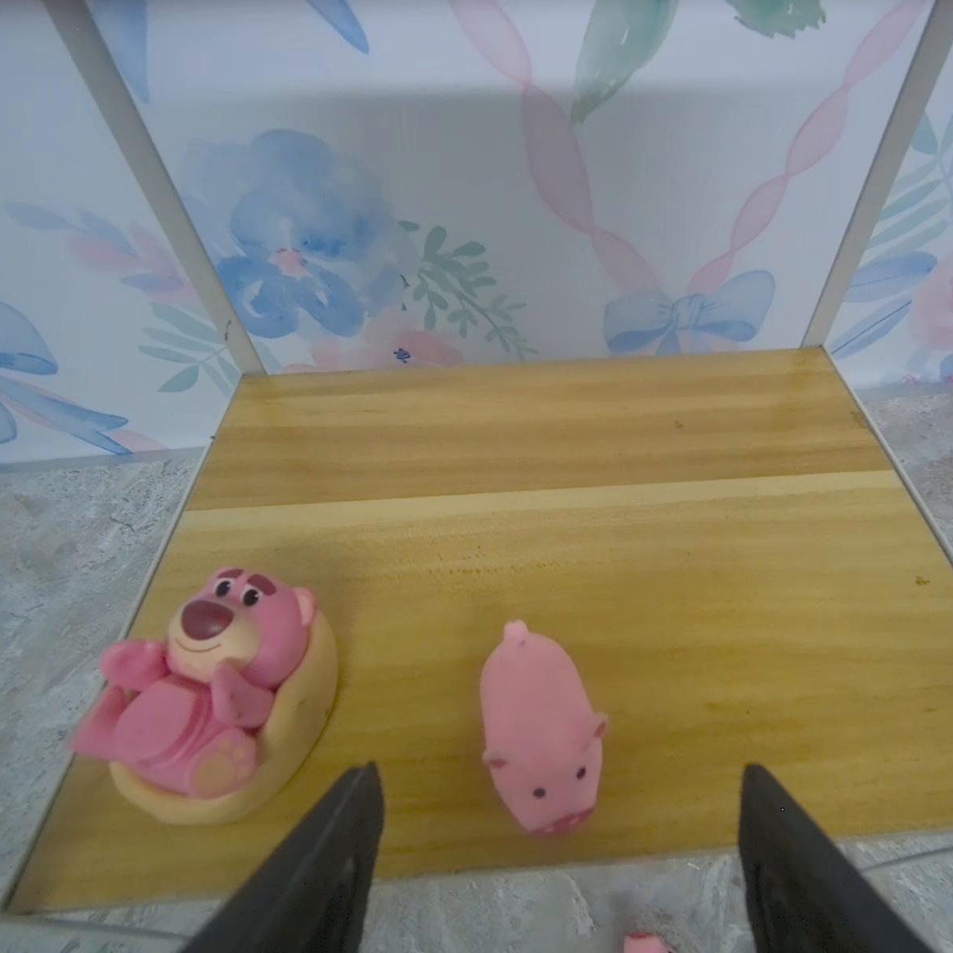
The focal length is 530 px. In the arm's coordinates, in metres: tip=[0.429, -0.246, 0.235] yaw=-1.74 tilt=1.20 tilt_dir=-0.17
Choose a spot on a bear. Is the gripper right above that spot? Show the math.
Bear: at (209, 694)
Spot straight below the gripper: (557, 856)
Offset right in the image ~ -0.088 m
Offset up in the image ~ 0.029 m
Image right, in the arm's axes = (cos(yaw), sin(yaw)) = (cos(-1.74), sin(-1.74)) = (-0.168, -0.986)
Image up, in the arm's axes = (-sin(yaw), cos(yaw)) = (0.986, -0.168)
Move = offset right * image right + offset up * image up = -0.088 * (-0.168, -0.986) + 0.029 * (0.986, -0.168) = (0.043, 0.082) m
Goal = tip + move = (0.429, -0.246) + (0.043, 0.082) = (0.472, -0.164) m
Distance to move = sqrt(0.043**2 + 0.082**2) = 0.093 m
Lined up (within 0.02 m)? 0.093 >= 0.02, so no
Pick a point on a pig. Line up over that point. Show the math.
Pig: at (545, 733)
Spot straight below the gripper: (557, 856)
Offset right in the image ~ -0.004 m
Offset up in the image ~ 0.021 m
Image right, in the arm's axes = (cos(yaw), sin(yaw)) = (cos(-1.74), sin(-1.74)) = (-0.168, -0.986)
Image up, in the arm's axes = (-sin(yaw), cos(yaw)) = (0.986, -0.168)
Move = offset right * image right + offset up * image up = -0.004 * (-0.168, -0.986) + 0.021 * (0.986, -0.168) = (0.021, 0.000) m
Goal = tip + move = (0.429, -0.246) + (0.021, 0.000) = (0.450, -0.246) m
Distance to move = sqrt(0.021**2 + 0.000**2) = 0.021 m
Already lined up (within 0.02 m)? 0.021 >= 0.02, so no
